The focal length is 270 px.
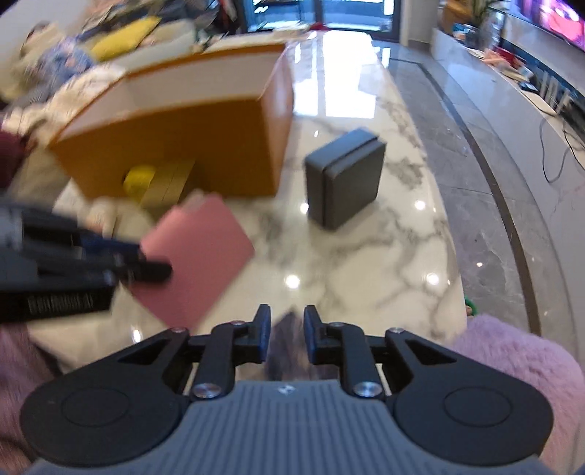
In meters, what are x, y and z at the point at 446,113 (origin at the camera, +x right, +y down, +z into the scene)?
(0.844, -0.700, 1.154)

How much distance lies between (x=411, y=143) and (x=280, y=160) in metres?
0.195

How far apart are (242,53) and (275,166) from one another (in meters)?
0.227

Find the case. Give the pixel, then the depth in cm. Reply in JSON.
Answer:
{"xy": [197, 255], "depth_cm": 19.3}

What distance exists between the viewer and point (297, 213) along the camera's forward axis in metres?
0.279

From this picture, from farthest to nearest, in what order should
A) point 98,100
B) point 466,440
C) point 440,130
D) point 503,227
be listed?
point 440,130 → point 503,227 → point 98,100 → point 466,440

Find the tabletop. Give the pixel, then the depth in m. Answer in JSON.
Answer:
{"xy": [347, 263], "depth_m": 0.240}

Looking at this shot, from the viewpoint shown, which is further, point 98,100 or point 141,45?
point 141,45

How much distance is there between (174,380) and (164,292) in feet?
0.400

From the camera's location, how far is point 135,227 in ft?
0.955

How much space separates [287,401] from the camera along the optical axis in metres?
0.052

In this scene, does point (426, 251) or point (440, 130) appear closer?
point (426, 251)

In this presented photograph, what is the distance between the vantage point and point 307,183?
0.764ft

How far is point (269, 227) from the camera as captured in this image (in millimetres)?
271

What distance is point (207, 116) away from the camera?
213 mm

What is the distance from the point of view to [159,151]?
9.69 inches

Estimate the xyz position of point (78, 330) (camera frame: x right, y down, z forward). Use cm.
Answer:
(-22.4, 9.2, 21.7)

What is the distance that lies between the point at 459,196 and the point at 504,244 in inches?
9.33

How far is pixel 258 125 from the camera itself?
0.714ft
